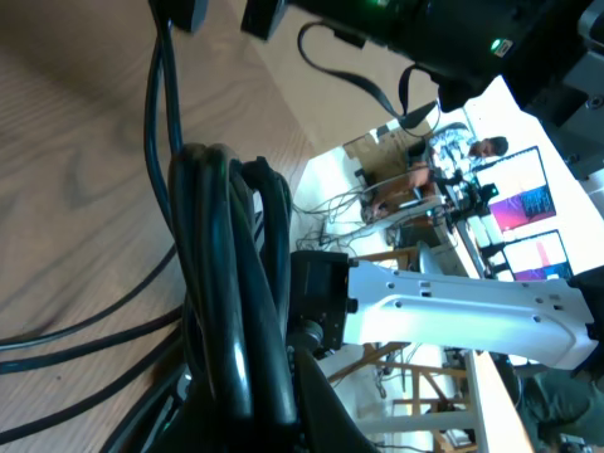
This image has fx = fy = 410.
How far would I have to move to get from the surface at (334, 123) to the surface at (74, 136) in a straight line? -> 59.1 cm
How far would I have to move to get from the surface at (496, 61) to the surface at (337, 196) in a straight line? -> 303.4 cm
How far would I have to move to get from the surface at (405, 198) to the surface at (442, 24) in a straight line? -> 333.5 cm
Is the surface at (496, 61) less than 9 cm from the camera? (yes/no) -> no
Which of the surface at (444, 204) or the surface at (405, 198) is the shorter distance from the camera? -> the surface at (444, 204)
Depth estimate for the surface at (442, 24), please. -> 18.5 cm
